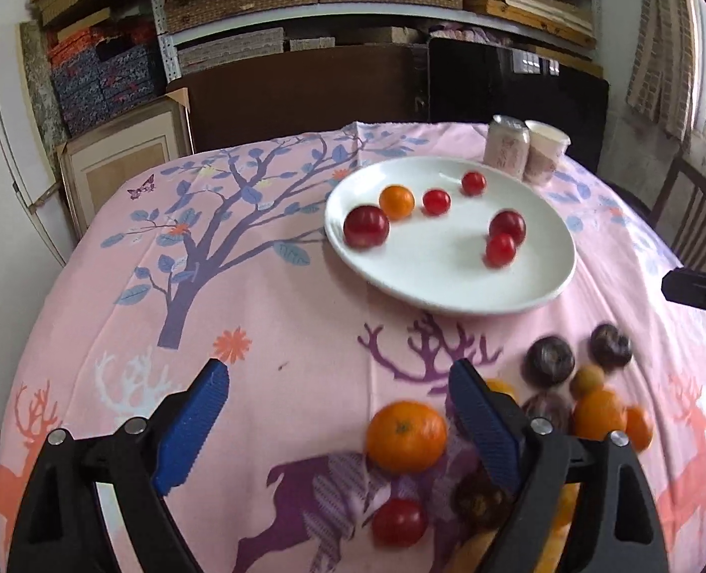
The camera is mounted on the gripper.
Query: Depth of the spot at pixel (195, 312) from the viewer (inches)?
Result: Approximately 9.7 inches.
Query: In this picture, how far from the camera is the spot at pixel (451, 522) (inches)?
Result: 5.4 inches from the camera.
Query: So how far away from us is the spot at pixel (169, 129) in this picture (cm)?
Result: Maybe 84.3 centimetres.
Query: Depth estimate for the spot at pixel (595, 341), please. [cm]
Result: Roughly 19.8 centimetres from the viewpoint.
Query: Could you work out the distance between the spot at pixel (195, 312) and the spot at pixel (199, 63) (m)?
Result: I get 1.074 metres.
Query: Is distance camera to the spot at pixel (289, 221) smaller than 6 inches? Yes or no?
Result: no
